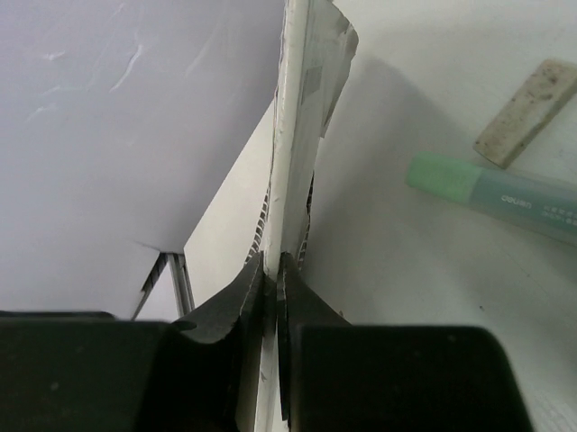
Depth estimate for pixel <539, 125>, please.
Roughly 17.5 cm.
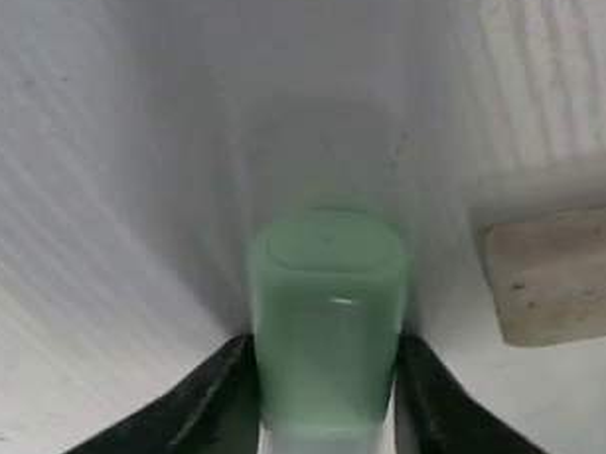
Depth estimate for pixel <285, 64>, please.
Roughly 10.5 cm.
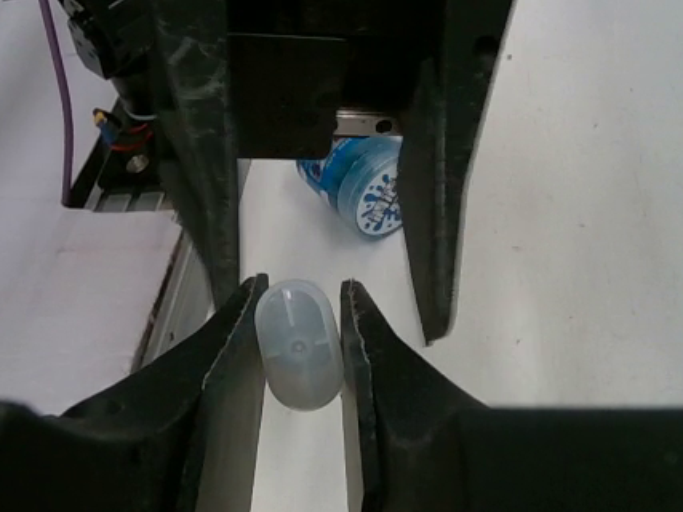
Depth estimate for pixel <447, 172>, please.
Roughly 16.9 cm.
